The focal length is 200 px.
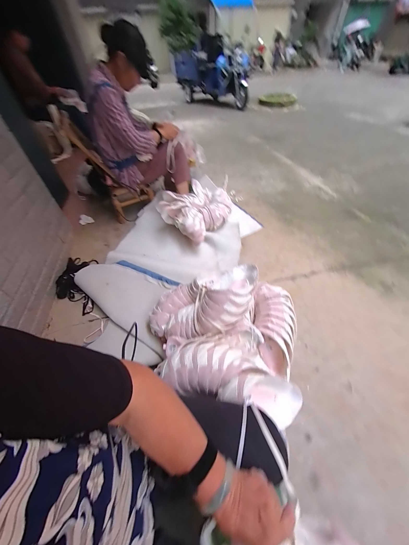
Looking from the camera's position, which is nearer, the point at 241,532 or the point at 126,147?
the point at 241,532

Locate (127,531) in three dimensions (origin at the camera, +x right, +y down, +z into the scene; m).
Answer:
(-0.093, 0.312, 0.241)

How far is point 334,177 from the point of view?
2.024 m

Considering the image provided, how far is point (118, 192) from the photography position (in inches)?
52.05

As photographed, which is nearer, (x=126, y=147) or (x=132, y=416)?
(x=132, y=416)

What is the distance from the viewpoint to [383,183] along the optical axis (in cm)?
186.5

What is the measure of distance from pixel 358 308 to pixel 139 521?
1095 millimetres

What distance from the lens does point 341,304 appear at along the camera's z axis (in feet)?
3.206

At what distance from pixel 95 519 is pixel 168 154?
57.22 inches

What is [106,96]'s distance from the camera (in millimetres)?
959

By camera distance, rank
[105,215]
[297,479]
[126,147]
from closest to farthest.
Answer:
1. [297,479]
2. [126,147]
3. [105,215]

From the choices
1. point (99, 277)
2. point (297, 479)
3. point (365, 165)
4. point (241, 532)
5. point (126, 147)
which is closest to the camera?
point (241, 532)

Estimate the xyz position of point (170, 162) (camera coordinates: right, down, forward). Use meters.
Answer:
(-0.219, -0.712, 1.295)

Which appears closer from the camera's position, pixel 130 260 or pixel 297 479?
pixel 297 479

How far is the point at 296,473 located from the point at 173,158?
1.567 m

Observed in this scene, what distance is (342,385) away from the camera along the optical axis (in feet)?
2.483

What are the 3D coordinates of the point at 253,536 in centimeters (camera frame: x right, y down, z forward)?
(6.3, 33.8, 25.5)

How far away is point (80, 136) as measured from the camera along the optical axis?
1245 millimetres

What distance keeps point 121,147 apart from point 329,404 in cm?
154.4

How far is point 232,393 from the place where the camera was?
0.499m

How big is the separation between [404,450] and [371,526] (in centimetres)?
23.5

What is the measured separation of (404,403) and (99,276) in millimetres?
1365

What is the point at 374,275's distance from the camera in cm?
108.5
